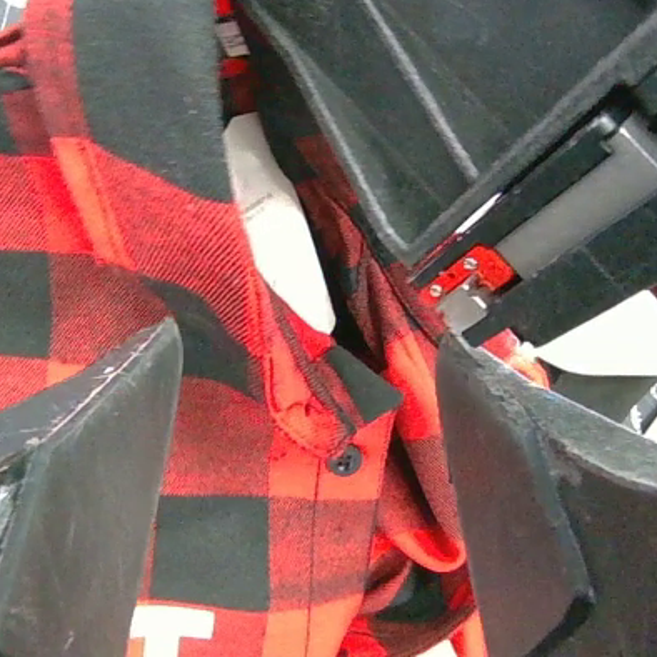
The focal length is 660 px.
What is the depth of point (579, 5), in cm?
9.7
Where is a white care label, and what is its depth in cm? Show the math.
Pixel: (274, 215)
Edges: (242, 115), (305, 321)
Size in the image = √((305 − 242)² + (321 − 115)²) = 215 px
Actual size ≈ 6.6 cm
Distance = focal length × actual size / size in the image = 660 × 6.6 / 215 = 20.3 cm
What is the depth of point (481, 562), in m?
0.107
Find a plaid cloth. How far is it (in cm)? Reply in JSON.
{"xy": [10, 197], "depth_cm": 17.3}
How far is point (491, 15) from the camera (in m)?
0.106
